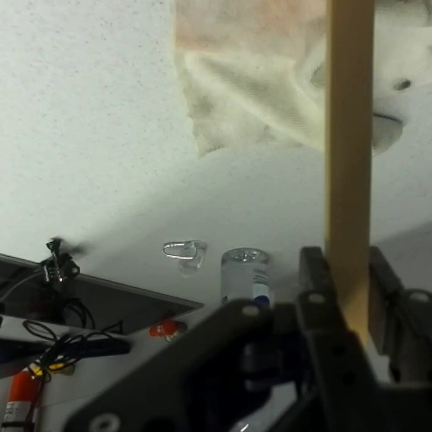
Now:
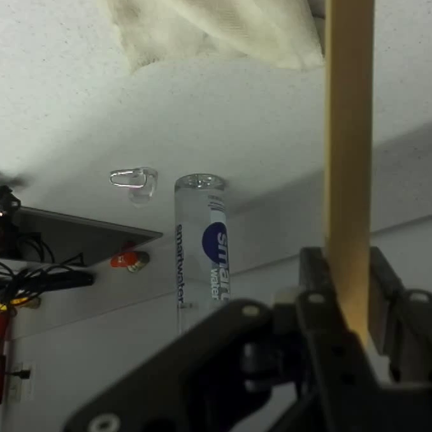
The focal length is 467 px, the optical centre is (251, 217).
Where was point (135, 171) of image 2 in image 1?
[187, 243]
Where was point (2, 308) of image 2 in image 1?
[38, 373]
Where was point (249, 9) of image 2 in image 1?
[310, 108]
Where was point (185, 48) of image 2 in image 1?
[247, 138]
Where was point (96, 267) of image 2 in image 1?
[135, 335]
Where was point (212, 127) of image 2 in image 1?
[263, 206]
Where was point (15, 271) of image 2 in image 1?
[58, 336]
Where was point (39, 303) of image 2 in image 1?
[73, 370]
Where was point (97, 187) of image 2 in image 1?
[148, 257]
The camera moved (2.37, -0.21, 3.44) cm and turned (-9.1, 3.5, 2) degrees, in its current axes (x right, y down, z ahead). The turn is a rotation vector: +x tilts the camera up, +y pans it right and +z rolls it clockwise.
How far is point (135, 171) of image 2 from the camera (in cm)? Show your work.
In image 1: (187, 243)
Lens distortion: small
Without the rotation = (187, 243) rotated by (9.1, -3.5, -2) degrees = (157, 171)
Disparity in x = 157 - 135 = 22 px
Pixels from centre = 157 - 251 = -94 px
Depth = (focal length × move right - pixels from centre × move ahead) / disparity = (467 × 2.37 - (-94) × 3.44) / 22 = (1106.79 - (-323.36)) / 22 = 1430.15 / 22 = 65.0 cm
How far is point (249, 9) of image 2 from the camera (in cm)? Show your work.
In image 1: (310, 108)
Lens distortion: small
Without the rotation = (310, 108) rotated by (9.1, -3.5, -2) degrees = (278, 25)
Disparity in x = 278 - 249 = 29 px
Pixels from centre = 278 - 251 = 27 px
Depth = (focal length × move right - pixels from centre × move ahead) / disparity = (467 × 2.37 - 27 × 3.44) / 29 = (1106.79 - 92.88) / 29 = 1013.91 / 29 = 35.0 cm
